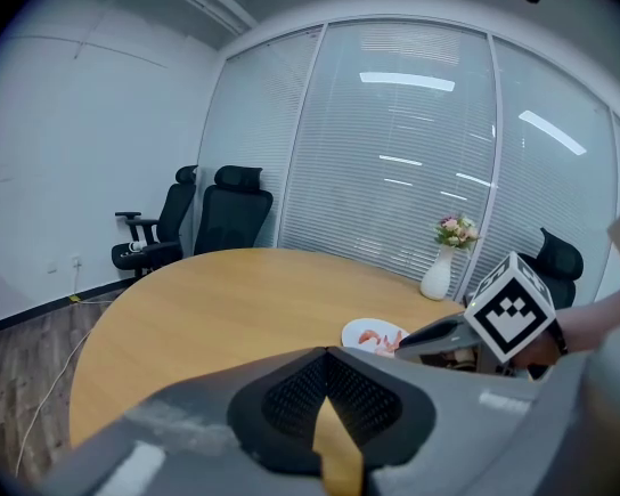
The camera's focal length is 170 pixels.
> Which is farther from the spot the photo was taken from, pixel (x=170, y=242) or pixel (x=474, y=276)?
pixel (x=170, y=242)
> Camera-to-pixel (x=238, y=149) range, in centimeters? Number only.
113.6
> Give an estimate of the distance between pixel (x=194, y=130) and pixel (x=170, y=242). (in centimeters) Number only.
118.3
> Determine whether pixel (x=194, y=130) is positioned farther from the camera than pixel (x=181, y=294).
Yes
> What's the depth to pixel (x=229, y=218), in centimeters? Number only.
102.0
